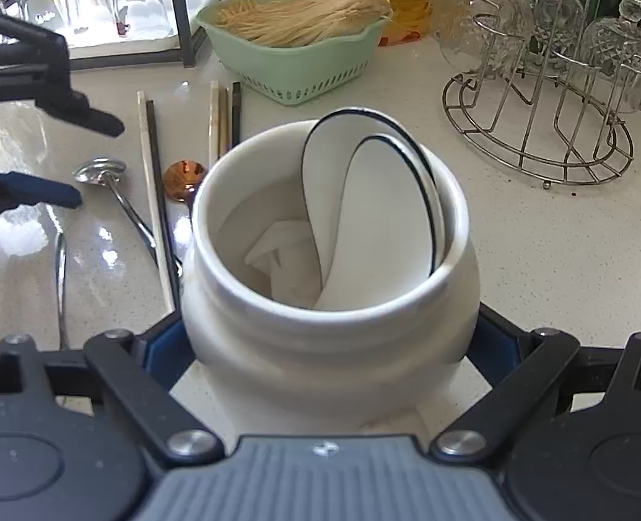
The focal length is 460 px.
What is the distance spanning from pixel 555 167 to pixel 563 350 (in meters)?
0.267

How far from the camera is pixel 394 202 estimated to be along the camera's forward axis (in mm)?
103

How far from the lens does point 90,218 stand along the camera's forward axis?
0.901 ft

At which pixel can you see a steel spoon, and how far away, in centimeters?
(101, 174), 29.2 centimeters

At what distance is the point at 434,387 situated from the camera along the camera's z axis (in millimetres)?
101

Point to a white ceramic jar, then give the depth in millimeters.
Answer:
(259, 313), 83 millimeters

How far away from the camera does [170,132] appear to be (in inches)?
13.04

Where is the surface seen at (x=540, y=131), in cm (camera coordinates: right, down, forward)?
(17.8, -10.0, 32.5)

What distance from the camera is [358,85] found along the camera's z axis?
36.7 centimetres

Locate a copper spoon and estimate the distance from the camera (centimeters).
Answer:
(185, 177), 28.4 centimeters

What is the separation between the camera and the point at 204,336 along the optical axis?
0.096m

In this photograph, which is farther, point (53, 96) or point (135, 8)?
point (135, 8)

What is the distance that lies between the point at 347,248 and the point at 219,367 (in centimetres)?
4.4

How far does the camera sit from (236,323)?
8.9 centimetres

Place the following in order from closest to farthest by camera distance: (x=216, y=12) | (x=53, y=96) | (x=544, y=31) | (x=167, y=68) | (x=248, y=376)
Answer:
(x=248, y=376)
(x=53, y=96)
(x=544, y=31)
(x=216, y=12)
(x=167, y=68)

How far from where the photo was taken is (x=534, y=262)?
0.248 meters

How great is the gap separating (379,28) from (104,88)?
0.862ft

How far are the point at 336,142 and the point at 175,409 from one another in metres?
0.074

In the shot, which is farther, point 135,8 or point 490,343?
point 135,8

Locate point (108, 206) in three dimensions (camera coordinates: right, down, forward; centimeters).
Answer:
(-14.3, -3.3, 28.1)
